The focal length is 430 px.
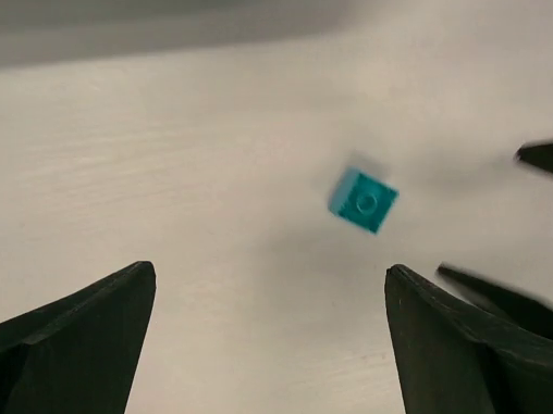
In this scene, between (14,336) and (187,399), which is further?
(187,399)

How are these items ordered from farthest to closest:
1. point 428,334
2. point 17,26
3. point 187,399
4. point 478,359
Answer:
point 187,399, point 17,26, point 428,334, point 478,359

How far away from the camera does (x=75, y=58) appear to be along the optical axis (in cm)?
24.2

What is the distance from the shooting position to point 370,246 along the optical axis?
0.298 m

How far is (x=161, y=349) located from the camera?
290 mm

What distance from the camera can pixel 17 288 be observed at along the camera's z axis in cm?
26.5

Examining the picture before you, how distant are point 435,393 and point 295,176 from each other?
19.3 cm

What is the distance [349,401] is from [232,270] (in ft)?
0.480

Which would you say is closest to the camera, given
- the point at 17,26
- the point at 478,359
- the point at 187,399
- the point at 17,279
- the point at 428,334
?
the point at 478,359

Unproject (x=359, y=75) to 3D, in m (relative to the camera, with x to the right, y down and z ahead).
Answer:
(0.052, -0.083, 0.270)

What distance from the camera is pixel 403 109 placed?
0.917ft

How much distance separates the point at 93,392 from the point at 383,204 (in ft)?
0.684

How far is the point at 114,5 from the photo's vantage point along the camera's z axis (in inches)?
9.42

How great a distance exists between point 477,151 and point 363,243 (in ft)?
0.336

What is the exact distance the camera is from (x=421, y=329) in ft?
0.350

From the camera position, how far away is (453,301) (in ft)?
0.340

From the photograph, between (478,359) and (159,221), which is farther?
(159,221)

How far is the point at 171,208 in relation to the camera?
269 mm

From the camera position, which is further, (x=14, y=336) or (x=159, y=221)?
(x=159, y=221)

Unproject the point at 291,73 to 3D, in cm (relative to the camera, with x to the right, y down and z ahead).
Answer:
(0.9, -8.2, 26.3)

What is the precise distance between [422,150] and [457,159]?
0.090 ft

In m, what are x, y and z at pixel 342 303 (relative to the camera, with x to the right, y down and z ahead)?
(0.048, 0.070, 0.305)

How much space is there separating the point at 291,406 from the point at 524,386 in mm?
288
